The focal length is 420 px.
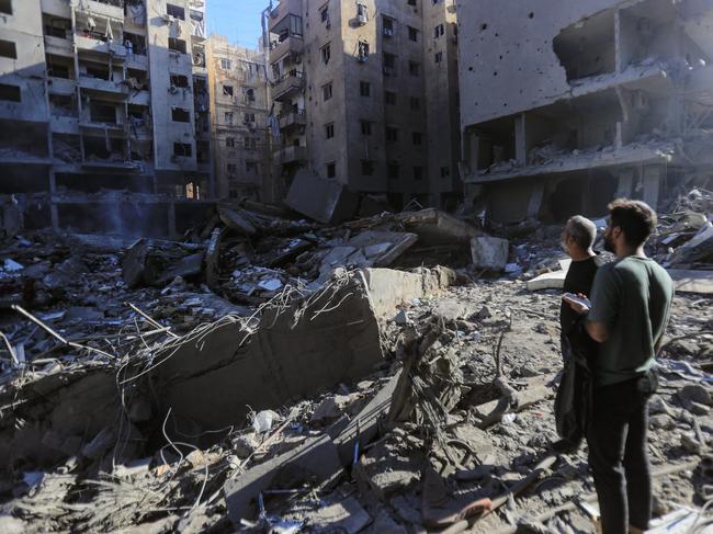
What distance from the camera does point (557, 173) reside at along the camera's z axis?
54.7 feet

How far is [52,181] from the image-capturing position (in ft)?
81.6

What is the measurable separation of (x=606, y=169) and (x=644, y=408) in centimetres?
1613

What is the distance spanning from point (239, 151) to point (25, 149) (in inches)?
673

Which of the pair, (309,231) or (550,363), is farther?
(309,231)

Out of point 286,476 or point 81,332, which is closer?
point 286,476

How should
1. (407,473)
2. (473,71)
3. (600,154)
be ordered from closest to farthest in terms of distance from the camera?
(407,473) → (600,154) → (473,71)

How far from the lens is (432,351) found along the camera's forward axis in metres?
2.87

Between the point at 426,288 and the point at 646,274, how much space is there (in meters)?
6.49

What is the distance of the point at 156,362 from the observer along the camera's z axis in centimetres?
434

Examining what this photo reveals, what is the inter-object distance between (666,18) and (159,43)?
28.5 metres

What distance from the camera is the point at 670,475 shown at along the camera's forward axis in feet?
7.94

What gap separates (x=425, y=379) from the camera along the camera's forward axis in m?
2.77

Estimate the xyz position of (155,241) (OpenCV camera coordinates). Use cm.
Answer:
(-768, -96, 1588)

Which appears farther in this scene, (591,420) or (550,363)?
(550,363)

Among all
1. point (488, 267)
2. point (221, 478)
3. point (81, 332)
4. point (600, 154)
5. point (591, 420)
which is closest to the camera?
point (591, 420)

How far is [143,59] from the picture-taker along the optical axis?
27.8 m

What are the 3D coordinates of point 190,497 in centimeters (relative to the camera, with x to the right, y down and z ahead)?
(-130, 181, 326)

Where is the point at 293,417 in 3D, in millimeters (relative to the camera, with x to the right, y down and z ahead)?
(-597, 1422, 3938)

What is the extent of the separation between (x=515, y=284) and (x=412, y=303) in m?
2.78

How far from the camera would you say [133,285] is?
12070 mm

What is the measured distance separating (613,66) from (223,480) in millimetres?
19421

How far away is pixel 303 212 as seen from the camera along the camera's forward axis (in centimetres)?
1706
